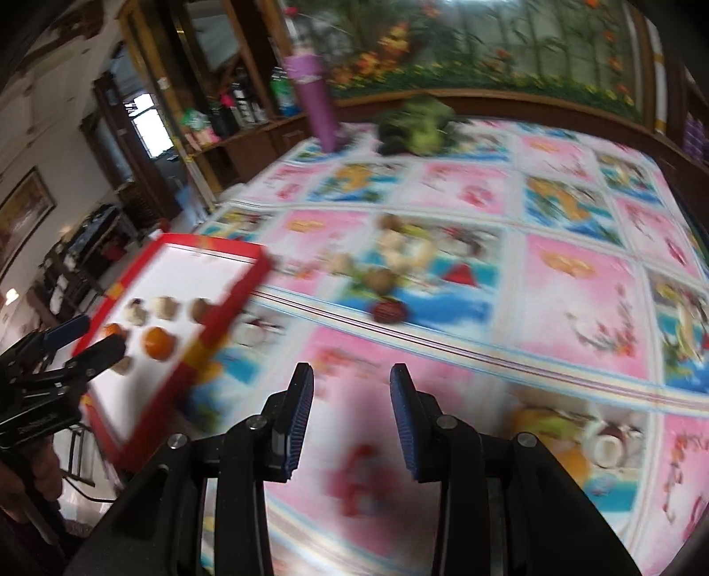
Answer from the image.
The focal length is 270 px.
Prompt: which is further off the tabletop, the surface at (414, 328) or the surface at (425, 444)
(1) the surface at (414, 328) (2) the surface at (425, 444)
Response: 2

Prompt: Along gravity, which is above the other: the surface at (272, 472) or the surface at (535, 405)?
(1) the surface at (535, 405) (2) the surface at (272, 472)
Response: 2

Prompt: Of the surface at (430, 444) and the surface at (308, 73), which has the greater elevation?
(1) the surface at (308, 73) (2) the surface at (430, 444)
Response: 1

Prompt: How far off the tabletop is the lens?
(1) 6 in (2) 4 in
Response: 1

